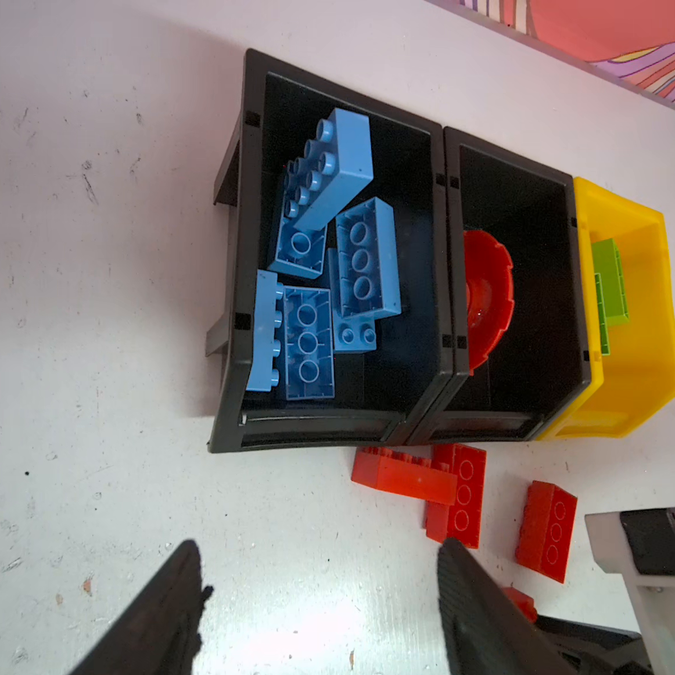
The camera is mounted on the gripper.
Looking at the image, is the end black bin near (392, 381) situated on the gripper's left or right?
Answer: Right.
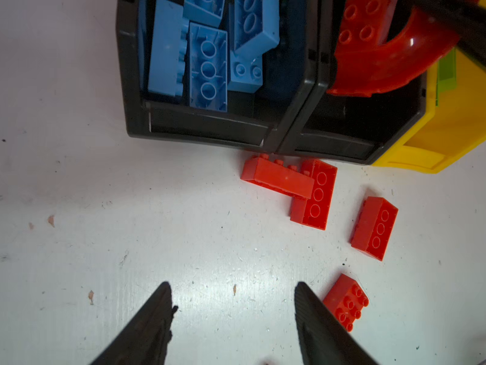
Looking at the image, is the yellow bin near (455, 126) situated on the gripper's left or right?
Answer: Right.
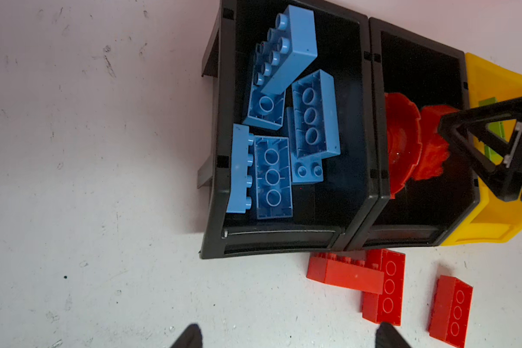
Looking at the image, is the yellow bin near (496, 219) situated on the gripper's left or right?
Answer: Right.
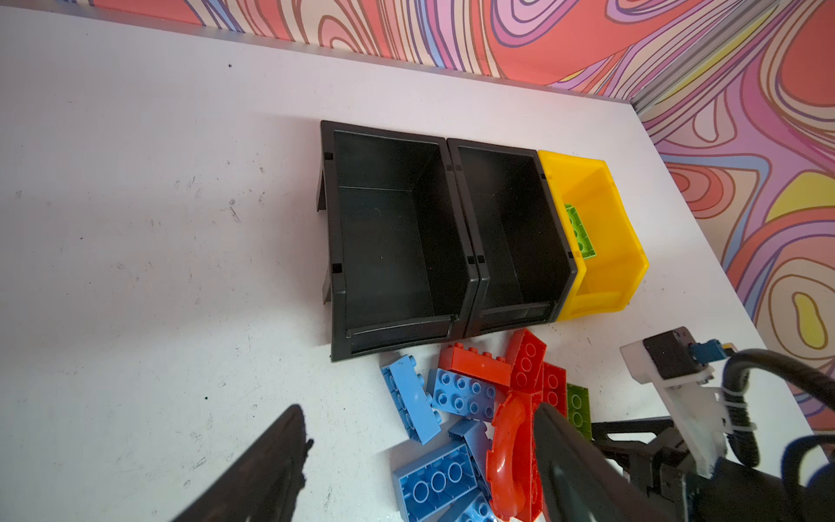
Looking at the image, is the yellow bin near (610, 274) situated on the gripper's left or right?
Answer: Right.
